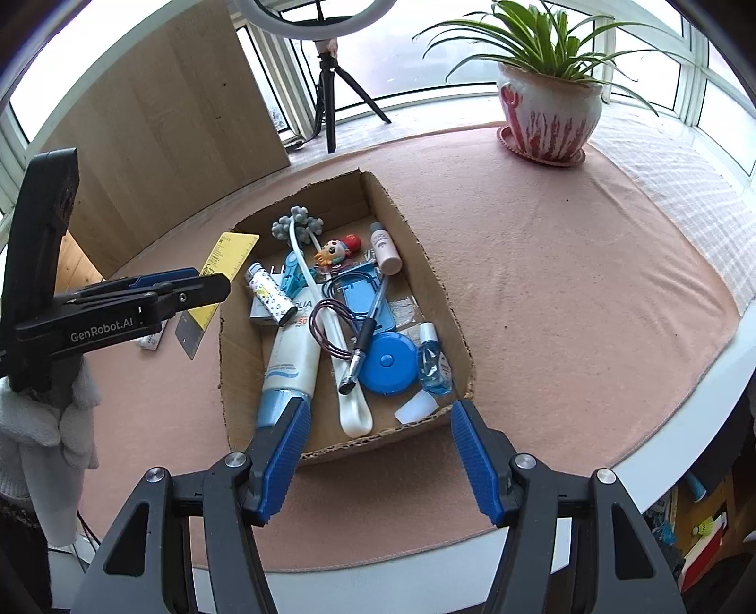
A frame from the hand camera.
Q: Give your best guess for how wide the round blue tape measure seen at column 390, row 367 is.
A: 4.1 cm
